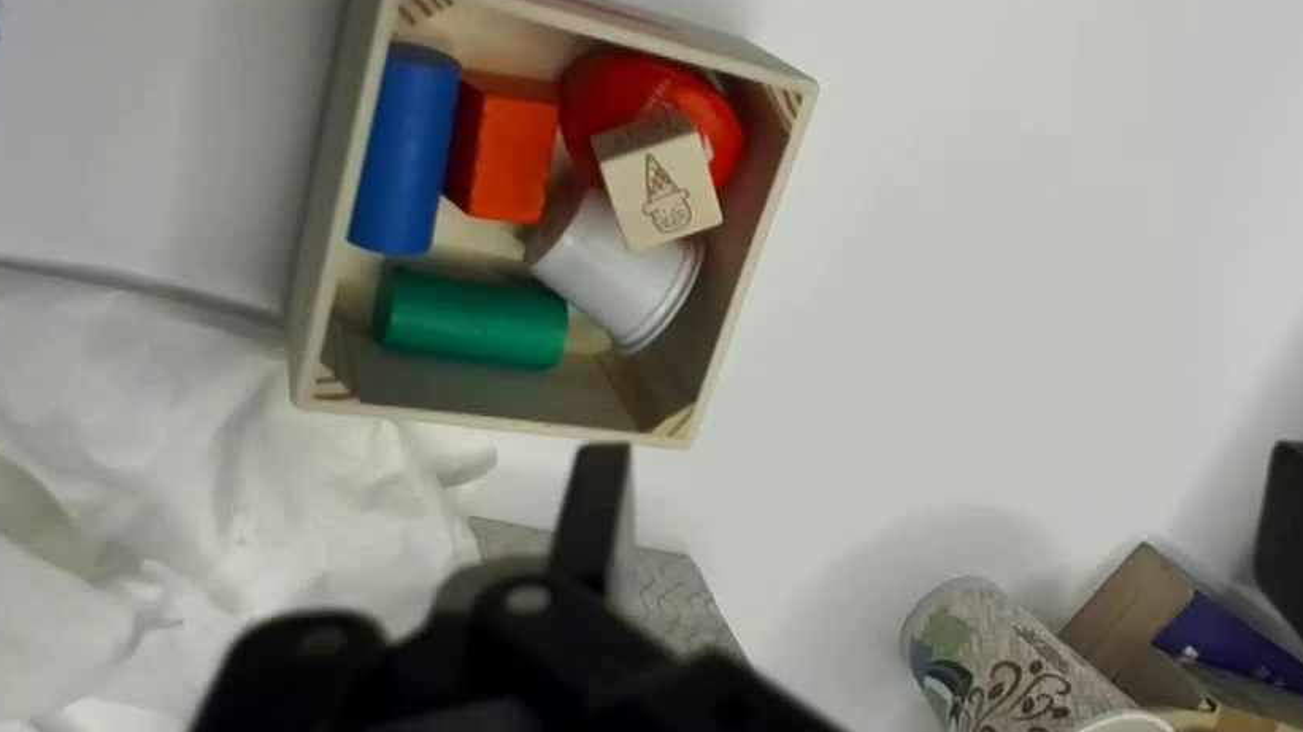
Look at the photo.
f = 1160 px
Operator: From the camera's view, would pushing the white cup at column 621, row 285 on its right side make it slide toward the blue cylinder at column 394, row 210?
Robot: yes
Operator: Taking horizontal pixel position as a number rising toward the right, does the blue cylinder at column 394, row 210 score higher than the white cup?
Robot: no
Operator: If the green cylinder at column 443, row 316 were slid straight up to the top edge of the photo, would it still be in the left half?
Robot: yes
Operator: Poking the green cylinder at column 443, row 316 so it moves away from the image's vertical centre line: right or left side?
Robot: right
